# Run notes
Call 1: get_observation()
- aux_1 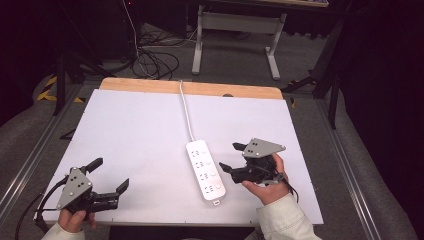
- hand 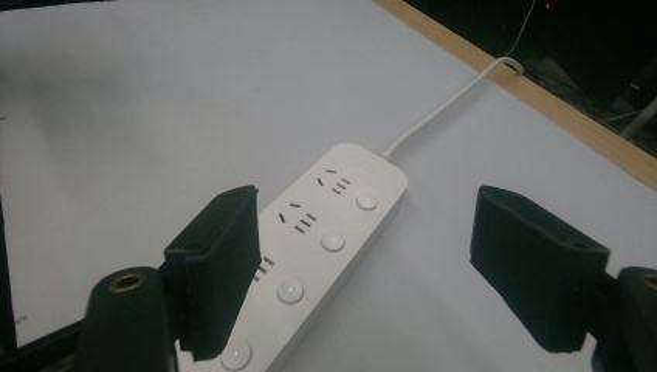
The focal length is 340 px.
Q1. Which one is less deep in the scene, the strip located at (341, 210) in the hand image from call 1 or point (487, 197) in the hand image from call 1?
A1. Point (487, 197) in the hand image from call 1 is nearer.

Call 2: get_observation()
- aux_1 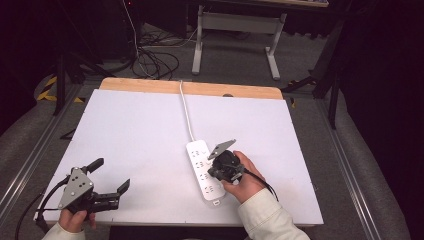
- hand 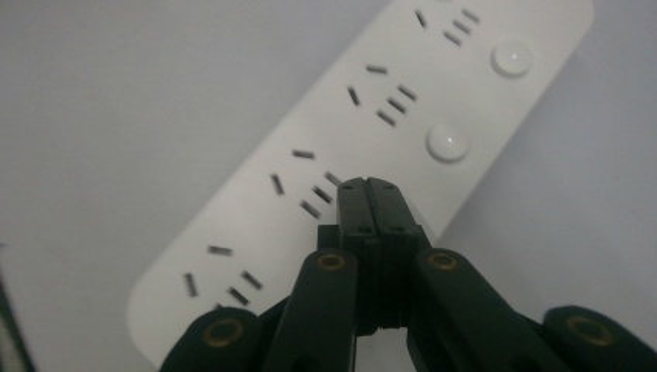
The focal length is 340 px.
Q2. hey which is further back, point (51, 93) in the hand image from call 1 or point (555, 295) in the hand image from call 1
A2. Point (51, 93) in the hand image from call 1 is further.

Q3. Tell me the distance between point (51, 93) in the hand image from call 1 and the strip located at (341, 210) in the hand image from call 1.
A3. I get 30.6 centimeters.

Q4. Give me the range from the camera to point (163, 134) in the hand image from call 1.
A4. About 30.4 centimeters from the camera.

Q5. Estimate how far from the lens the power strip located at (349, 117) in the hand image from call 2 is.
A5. 12.2 centimeters.

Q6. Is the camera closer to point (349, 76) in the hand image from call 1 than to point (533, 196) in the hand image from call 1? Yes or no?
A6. no

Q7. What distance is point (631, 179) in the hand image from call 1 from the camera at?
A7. Roughly 34.3 centimeters from the viewpoint.

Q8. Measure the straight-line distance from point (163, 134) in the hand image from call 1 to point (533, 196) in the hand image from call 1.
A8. roughly 34.5 centimeters

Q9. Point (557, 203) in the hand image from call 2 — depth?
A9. I'd estimate 14.6 centimeters.

